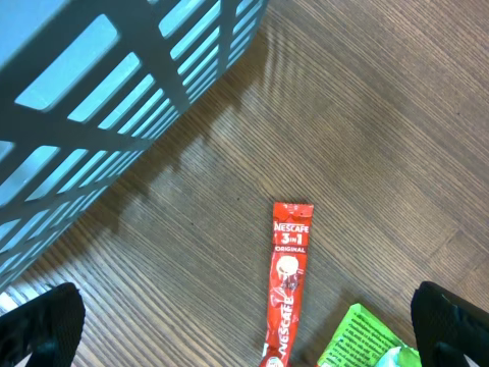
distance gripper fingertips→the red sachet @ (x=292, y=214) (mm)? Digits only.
194
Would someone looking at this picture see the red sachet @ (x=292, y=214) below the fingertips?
no
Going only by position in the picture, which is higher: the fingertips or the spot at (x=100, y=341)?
the fingertips
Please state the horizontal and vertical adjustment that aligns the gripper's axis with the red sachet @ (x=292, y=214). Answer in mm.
37 right and 77 down
